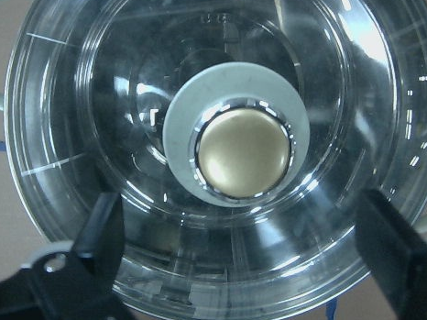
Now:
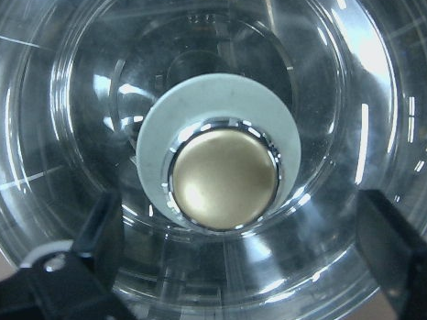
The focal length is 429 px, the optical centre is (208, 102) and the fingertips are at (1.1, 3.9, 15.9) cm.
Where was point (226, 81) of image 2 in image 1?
[244, 68]
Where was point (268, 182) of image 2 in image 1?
[282, 155]
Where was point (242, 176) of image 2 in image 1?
[259, 150]
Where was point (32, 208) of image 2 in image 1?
[62, 188]
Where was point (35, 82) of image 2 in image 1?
[63, 76]
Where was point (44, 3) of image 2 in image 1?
[75, 4]
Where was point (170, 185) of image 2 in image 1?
[197, 160]
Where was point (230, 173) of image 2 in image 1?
[248, 147]
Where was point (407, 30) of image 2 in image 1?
[407, 32]
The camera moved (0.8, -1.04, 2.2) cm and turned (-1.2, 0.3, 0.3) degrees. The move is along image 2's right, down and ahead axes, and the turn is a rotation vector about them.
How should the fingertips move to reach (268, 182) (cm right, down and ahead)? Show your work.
In image 1: (282, 155)
Lens distortion: small
Corrected for the turn = (282, 155) rotated by (1.2, -0.3, -0.3) degrees = (280, 145)
Disparity in y = 145 - 182 = -37 px
Pixels from centre = 145 - 102 = 43 px
Depth = (focal length × move down - pixels from centre × move ahead) / disparity = (429 × (-1.04) - 43 × 2.2) / (-37) = (-446.16 - 94.6) / (-37) = -540.76 / (-37) = 14.6 cm
Right of the camera = (x - centre x) × depth / focal length = (268 - 208) × 14.6 / 429 = 2.0 cm
Down from the camera = (y - centre y) × depth / focal length = (182 - 102) × 14.6 / 429 = 2.7 cm
Offset = (right, down, depth) - fingertips = (2.0, 2.7, 14.6) - (1.1, 3.9, 15.9) = (0.9, -1.2, -1.3) cm
If I closed now, would that point be between the fingertips? maybe
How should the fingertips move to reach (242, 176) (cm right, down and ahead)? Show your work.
In image 1: (259, 150)
Lens distortion: small
Corrected for the turn = (259, 150) rotated by (1.2, -0.3, -0.3) degrees = (257, 141)
Disparity in y = 141 - 176 = -35 px
Pixels from centre = 141 - 102 = 39 px
Depth = (focal length × move down - pixels from centre × move ahead) / disparity = (429 × (-1.04) - 39 × 2.2) / (-35) = (-446.16 - 85.8) / (-35) = -531.96 / (-35) = 15.2 cm
Right of the camera = (x - centre x) × depth / focal length = (242 - 208) × 15.2 / 429 = 1.2 cm
Down from the camera = (y - centre y) × depth / focal length = (176 - 102) × 15.2 / 429 = 2.6 cm
Offset = (right, down, depth) - fingertips = (1.2, 2.6, 15.2) - (1.1, 3.9, 15.9) = (0.1, -1.3, -0.7) cm
If I closed now, would that point be between the fingertips? maybe
